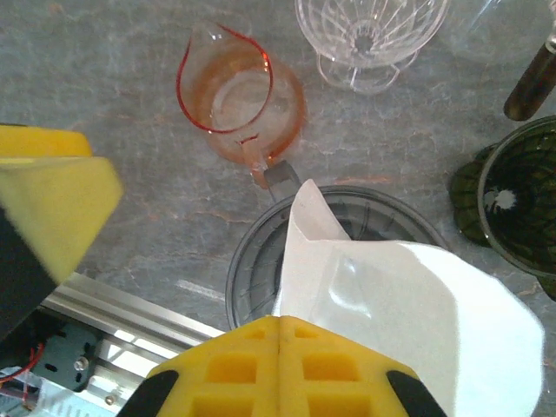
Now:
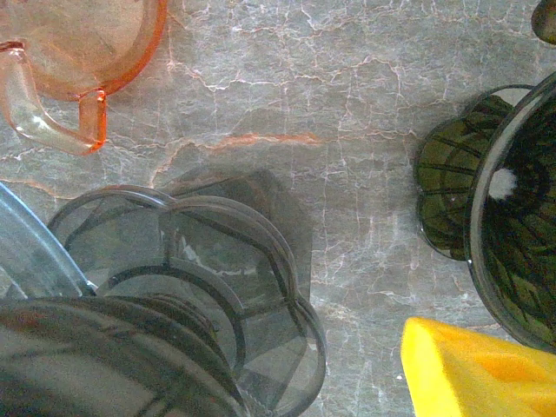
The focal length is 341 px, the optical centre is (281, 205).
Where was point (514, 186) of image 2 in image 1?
[515, 200]
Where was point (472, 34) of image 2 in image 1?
[475, 116]
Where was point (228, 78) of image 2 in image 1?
[335, 147]
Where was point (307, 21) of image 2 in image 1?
[379, 115]
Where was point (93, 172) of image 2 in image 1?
[251, 204]
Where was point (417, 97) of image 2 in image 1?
[447, 152]
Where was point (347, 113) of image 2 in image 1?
[406, 163]
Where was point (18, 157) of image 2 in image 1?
[208, 198]
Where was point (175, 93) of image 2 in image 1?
[303, 157]
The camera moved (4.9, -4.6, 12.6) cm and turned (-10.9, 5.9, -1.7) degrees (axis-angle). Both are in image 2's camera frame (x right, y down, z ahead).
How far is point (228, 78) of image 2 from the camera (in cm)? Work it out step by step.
Same point in image 1: (335, 147)
Lens distortion: small
Corrected for the turn = (335, 147) rotated by (10.9, -5.9, 1.7) degrees = (304, 79)
Shift in x = 304 - 228 = 76 px
Pixels from centre = 304 - 281 = 23 px
Depth = (focal length · move right - pixels from centre · move ahead) / shift = (341 · 4.9 - 23 · 12.6) / 76 = (1670.9 - 289.8) / 76 = 1381.1 / 76 = 18.2 cm
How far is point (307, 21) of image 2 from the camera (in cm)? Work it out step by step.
Same point in image 1: (379, 115)
Lens distortion: small
Corrected for the turn = (379, 115) rotated by (10.9, -5.9, 1.7) degrees = (351, 47)
Shift in x = 351 - 307 = 44 px
Pixels from centre = 351 - 281 = 70 px
Depth = (focal length · move right - pixels from centre · move ahead) / shift = (341 · 4.9 - 70 · 12.6) / 44 = (1670.9 - 882) / 44 = 788.9 / 44 = 17.9 cm
